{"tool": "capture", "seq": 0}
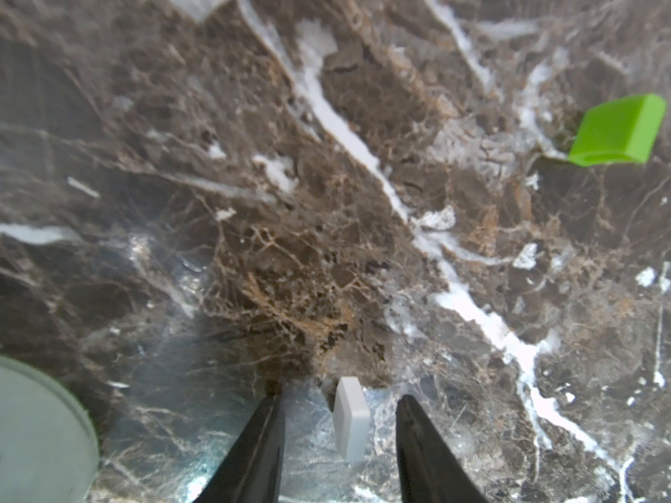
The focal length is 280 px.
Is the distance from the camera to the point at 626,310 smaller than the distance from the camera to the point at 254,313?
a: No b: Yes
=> a: No
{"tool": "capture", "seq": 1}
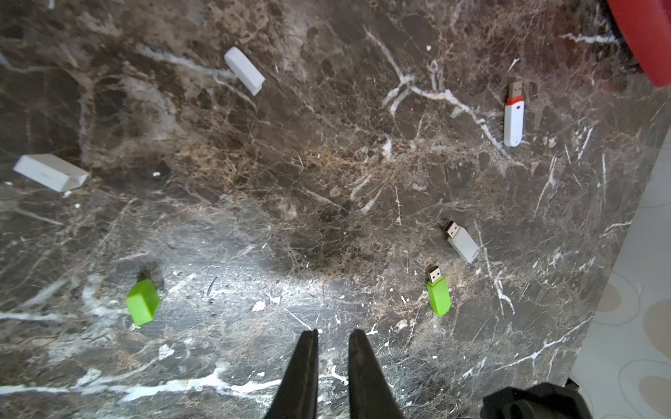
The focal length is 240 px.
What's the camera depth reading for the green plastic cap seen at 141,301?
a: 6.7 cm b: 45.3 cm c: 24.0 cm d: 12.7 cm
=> d: 12.7 cm
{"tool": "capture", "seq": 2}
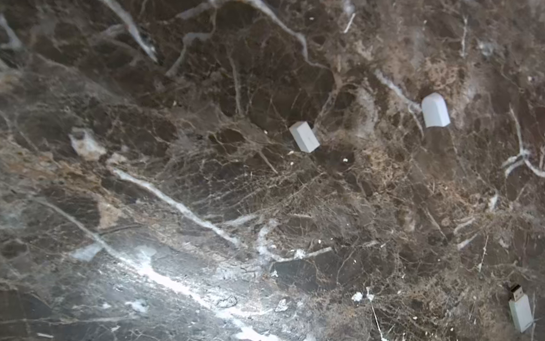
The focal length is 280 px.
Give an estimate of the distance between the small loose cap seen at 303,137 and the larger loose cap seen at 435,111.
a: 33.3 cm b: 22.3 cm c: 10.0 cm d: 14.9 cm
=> c: 10.0 cm
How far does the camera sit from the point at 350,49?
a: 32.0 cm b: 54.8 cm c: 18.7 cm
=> c: 18.7 cm
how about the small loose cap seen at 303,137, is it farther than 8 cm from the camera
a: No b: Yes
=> b: Yes
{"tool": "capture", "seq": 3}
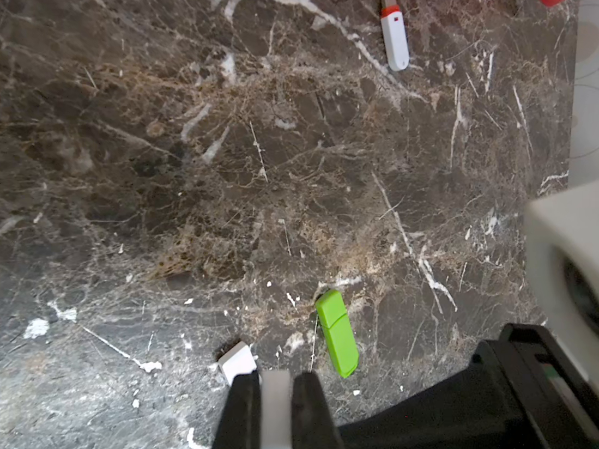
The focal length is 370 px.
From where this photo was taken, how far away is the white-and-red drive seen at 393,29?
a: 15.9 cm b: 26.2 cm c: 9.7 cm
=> b: 26.2 cm
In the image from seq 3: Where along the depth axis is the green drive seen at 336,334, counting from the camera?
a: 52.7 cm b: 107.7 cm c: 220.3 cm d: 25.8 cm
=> d: 25.8 cm
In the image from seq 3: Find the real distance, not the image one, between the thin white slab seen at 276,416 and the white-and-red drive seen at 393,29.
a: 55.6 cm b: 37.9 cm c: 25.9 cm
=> c: 25.9 cm
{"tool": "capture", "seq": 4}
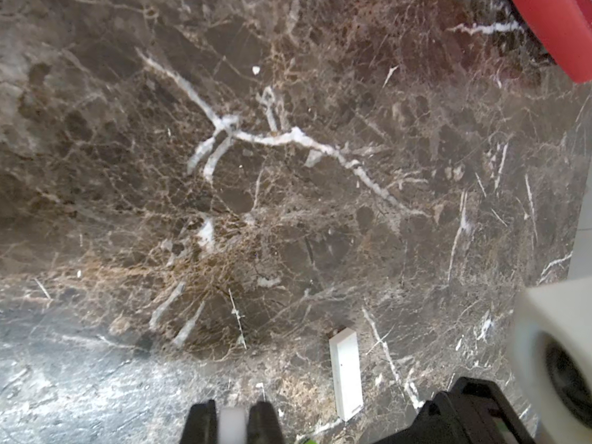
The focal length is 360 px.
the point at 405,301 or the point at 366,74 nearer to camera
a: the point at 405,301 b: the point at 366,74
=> b: the point at 366,74
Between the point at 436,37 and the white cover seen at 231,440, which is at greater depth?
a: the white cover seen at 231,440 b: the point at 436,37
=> b: the point at 436,37
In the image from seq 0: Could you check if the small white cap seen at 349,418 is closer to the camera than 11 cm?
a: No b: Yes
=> b: Yes
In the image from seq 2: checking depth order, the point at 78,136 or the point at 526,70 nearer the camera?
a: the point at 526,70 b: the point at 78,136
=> b: the point at 78,136
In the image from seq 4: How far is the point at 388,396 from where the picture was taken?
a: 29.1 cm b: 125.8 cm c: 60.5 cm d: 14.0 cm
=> a: 29.1 cm
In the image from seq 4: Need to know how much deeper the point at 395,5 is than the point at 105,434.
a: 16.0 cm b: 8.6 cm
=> b: 8.6 cm
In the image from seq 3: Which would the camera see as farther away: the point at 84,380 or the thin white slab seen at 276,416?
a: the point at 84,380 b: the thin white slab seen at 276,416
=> a: the point at 84,380
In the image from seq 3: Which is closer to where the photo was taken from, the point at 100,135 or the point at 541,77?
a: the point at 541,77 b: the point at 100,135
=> b: the point at 100,135
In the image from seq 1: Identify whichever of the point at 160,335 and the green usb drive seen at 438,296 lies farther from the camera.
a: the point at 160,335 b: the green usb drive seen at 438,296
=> b: the green usb drive seen at 438,296
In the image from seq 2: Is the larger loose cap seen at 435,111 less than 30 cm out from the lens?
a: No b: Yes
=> b: Yes
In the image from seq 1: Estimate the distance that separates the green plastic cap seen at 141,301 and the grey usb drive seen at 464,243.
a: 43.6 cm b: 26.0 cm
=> b: 26.0 cm
